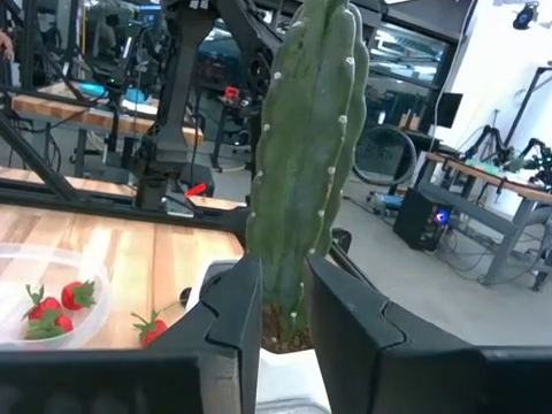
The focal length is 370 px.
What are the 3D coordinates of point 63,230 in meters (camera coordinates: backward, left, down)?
(-0.578, 0.338, 0.038)

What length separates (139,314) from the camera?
445 millimetres

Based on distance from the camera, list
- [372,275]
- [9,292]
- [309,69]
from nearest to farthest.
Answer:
[309,69]
[9,292]
[372,275]

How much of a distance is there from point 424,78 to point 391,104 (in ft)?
1.734

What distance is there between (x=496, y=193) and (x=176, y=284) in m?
3.550

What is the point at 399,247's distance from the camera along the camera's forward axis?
3480 mm

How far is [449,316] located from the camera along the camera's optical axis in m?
2.501

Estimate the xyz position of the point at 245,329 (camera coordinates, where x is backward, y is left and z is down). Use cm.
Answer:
(-6.4, 0.5, 2.1)

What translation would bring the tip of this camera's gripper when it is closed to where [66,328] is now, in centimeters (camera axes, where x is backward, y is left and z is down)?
(-23.3, 20.3, 9.7)

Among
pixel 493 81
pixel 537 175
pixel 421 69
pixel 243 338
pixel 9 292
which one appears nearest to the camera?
pixel 243 338

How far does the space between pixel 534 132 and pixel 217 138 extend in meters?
3.473

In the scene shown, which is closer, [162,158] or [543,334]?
[162,158]

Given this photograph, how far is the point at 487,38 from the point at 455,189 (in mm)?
2114

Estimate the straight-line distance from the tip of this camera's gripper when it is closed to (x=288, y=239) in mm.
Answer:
129

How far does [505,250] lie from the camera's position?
3.107m

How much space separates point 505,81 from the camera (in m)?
4.413

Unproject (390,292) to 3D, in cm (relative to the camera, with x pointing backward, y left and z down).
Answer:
(-259.8, -77.4, 58.3)

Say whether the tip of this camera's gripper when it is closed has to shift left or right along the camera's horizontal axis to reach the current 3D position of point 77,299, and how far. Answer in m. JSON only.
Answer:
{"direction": "left", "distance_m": 0.221}

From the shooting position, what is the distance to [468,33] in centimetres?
462.9

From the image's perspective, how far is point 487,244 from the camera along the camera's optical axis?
3.463 meters

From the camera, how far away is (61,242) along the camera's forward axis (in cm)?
54.4

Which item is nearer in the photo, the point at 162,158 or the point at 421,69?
the point at 162,158

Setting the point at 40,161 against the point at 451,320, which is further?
the point at 451,320

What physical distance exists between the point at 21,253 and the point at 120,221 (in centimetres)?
23.6

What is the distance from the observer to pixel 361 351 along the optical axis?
0.228 feet

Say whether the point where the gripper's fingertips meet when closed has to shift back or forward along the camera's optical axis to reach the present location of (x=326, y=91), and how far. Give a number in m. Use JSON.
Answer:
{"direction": "forward", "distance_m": 0.097}

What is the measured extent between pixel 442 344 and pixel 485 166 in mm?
3953
